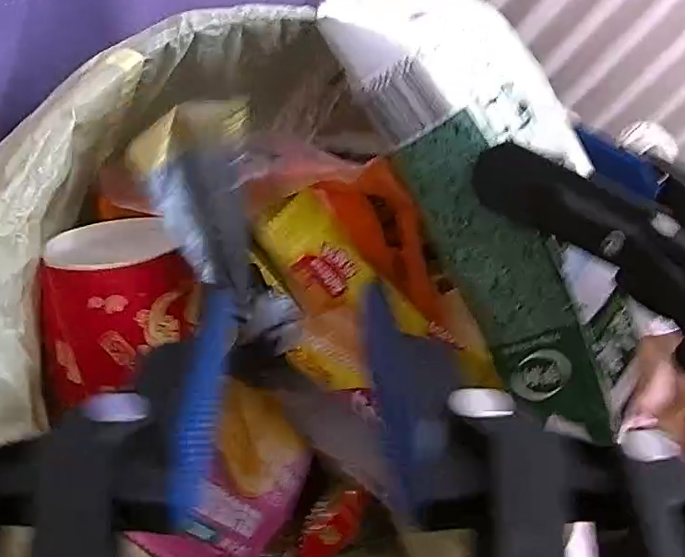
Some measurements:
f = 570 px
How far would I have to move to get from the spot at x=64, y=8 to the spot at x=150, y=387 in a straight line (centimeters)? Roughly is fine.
14
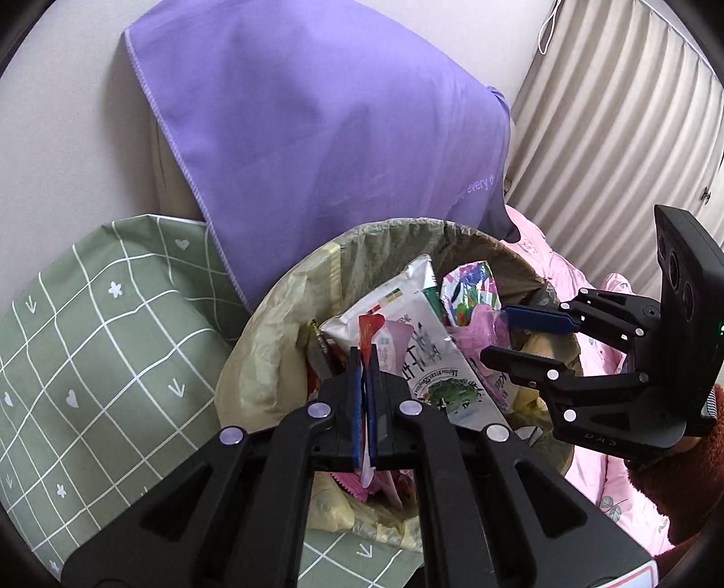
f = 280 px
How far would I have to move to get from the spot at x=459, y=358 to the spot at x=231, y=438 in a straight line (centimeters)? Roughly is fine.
13
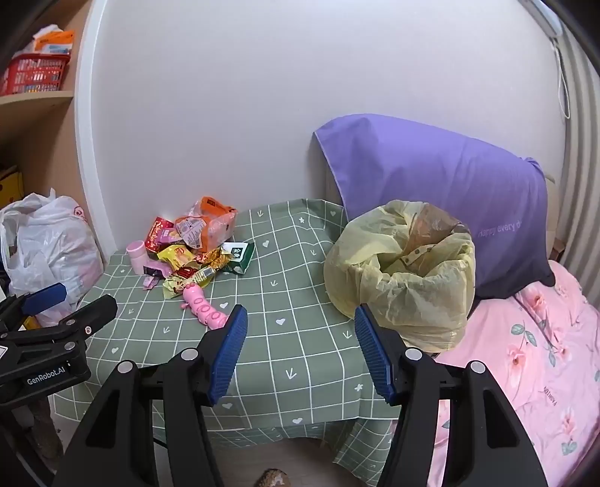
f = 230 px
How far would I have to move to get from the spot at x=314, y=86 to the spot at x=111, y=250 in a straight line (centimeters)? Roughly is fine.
69
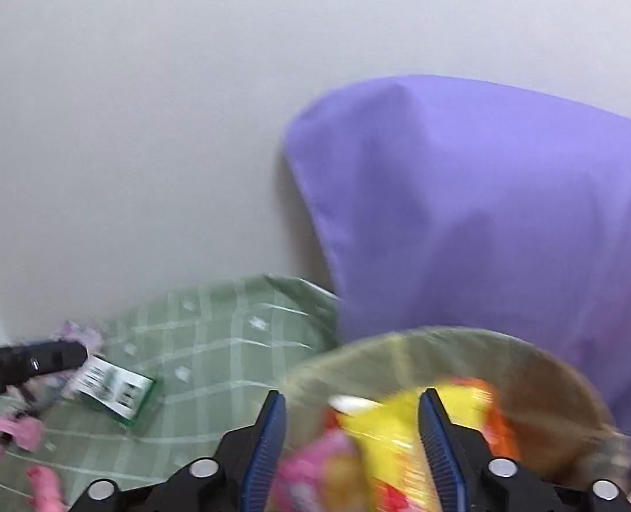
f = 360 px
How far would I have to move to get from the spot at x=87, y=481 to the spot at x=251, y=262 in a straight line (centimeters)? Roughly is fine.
32
